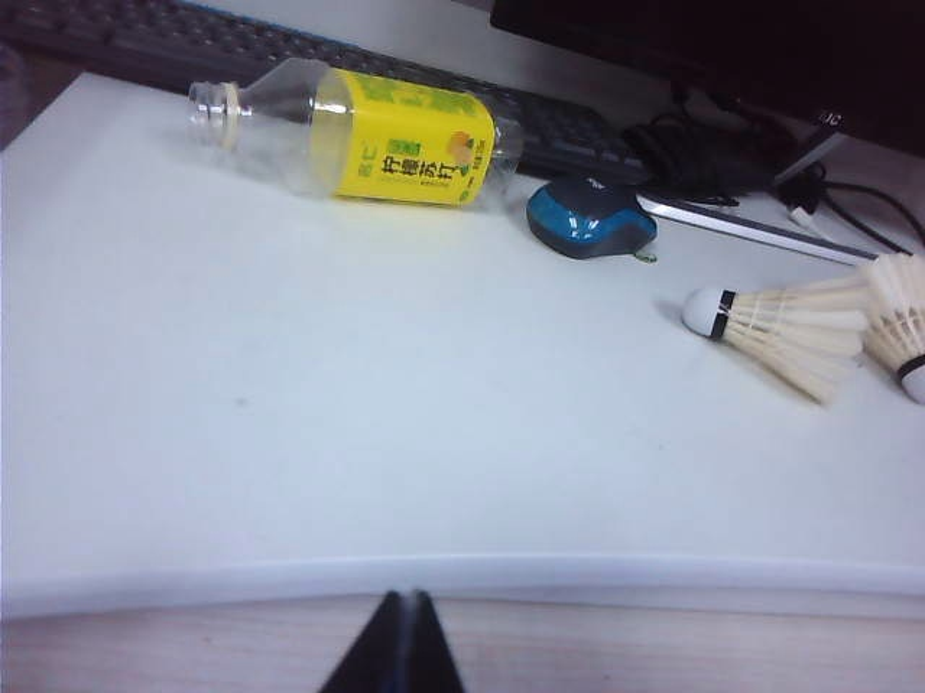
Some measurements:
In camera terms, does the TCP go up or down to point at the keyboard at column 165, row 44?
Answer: up
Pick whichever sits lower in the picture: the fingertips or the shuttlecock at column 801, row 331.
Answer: the fingertips
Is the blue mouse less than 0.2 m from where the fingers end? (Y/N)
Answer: N
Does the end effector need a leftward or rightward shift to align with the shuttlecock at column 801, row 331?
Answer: right
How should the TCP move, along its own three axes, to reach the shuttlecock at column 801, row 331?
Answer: 0.172 m to the right / 0.075 m down / 0.232 m forward
